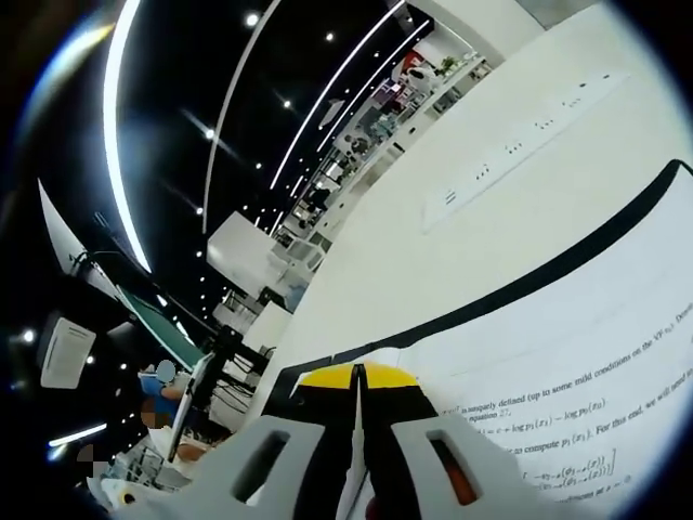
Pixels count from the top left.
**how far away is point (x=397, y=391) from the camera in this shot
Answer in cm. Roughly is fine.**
Close to 8 cm.

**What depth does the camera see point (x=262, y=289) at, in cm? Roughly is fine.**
Maybe 415 cm.

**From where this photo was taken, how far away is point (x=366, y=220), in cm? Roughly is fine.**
Its depth is about 50 cm.

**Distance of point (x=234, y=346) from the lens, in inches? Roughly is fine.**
Maybe 19 in.

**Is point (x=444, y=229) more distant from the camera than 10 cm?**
yep

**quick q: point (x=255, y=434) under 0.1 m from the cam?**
yep

